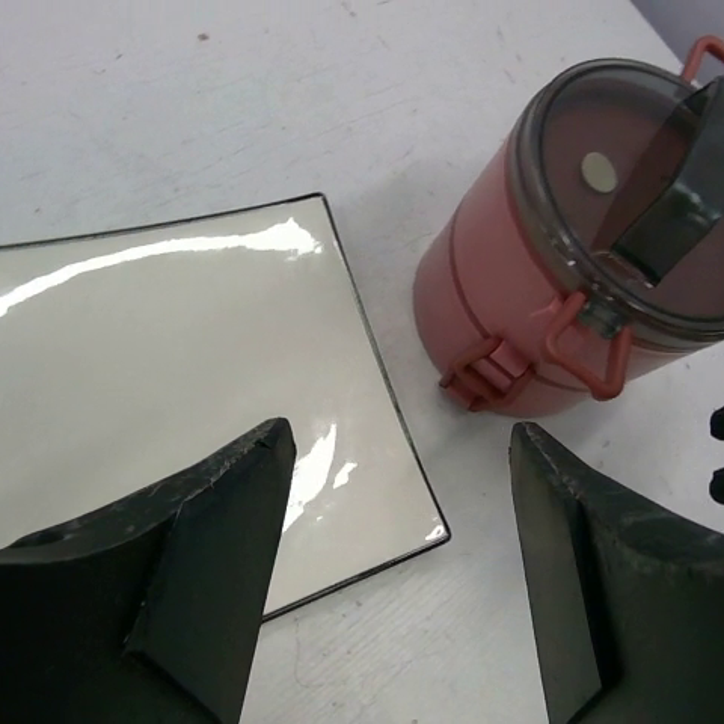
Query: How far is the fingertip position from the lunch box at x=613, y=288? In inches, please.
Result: about 5.0 in
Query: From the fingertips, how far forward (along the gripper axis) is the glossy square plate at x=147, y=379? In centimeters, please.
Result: about 11.0 cm
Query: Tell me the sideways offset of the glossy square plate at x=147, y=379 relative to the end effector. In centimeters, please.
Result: left: 14.0 cm
